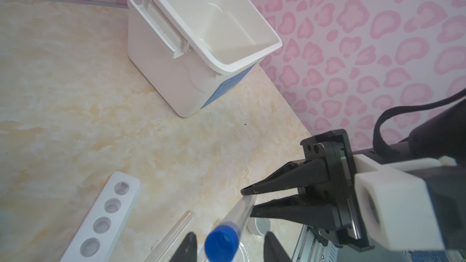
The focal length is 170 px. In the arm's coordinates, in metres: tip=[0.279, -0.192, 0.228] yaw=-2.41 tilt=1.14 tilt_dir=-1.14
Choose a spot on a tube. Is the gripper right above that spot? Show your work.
Tube: at (222, 239)
Spot straight below the gripper: (227, 242)
Offset right in the image: about -0.007 m
Offset up in the image: about 0.000 m
Image right, in the arm's axes = (cos(yaw), sin(yaw)) = (cos(-2.41), sin(-2.41)) = (-0.744, -0.668)
Image up, in the arm's axes = (-sin(yaw), cos(yaw)) = (0.668, -0.744)
Move = offset right * image right + offset up * image up = -0.007 * (-0.744, -0.668) + 0.000 * (0.668, -0.744) = (0.005, 0.005) m
New position = tip + move = (0.279, -0.192) + (0.005, 0.005) = (0.284, -0.187) m
Distance to move = sqrt(0.005^2 + 0.005^2) = 0.007 m
Lined up (within 0.02 m)? 0.007 < 0.02, so yes
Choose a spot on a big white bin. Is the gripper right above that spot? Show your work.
Big white bin: at (193, 64)
Spot straight below the gripper: (227, 242)
Offset right in the image: about -0.012 m
Offset up in the image: about 0.243 m
Image right, in the arm's axes = (cos(yaw), sin(yaw)) = (cos(-2.41), sin(-2.41)) = (-0.744, -0.668)
Image up, in the arm's axes = (-sin(yaw), cos(yaw)) = (0.668, -0.744)
Move = offset right * image right + offset up * image up = -0.012 * (-0.744, -0.668) + 0.243 * (0.668, -0.744) = (0.171, -0.173) m
New position = tip + move = (0.279, -0.192) + (0.171, -0.173) = (0.450, -0.365) m
Distance to move = sqrt(0.171^2 + (-0.173)^2) = 0.243 m
Lined up (within 0.02 m)? 0.243 >= 0.02, so no
